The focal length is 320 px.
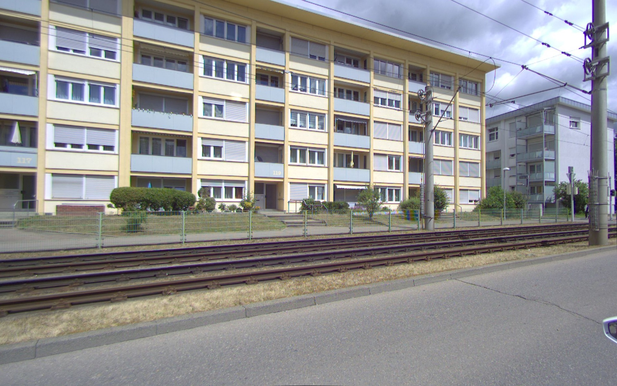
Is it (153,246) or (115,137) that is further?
(115,137)

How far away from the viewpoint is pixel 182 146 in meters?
21.2

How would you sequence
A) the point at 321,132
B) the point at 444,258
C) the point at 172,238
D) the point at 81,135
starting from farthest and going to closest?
the point at 321,132
the point at 81,135
the point at 172,238
the point at 444,258

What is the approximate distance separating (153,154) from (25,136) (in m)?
6.58

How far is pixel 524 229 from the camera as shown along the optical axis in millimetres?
17422

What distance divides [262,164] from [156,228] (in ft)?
31.8

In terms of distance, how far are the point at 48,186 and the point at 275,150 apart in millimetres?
13725

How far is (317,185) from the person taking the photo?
24.8 m

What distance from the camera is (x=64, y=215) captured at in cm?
1532

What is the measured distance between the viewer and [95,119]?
1829 cm

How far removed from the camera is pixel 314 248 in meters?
10.5

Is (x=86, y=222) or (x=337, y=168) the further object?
(x=337, y=168)

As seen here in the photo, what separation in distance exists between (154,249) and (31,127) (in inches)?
586

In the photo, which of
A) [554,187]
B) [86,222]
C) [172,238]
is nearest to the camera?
[172,238]

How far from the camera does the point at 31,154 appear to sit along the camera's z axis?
55.4ft

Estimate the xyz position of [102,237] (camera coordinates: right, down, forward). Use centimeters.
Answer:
(-771, 150, 1171)

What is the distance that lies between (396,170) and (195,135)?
16.6 metres

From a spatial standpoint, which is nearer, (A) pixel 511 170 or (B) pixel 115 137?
(B) pixel 115 137

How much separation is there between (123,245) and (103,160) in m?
10.6

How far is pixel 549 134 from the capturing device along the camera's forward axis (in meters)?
40.2

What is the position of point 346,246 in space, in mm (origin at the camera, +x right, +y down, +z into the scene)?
(1263, 1733, 11092)

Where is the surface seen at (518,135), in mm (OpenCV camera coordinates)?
(27855, -7711, 42512)

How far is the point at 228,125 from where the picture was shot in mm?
21495
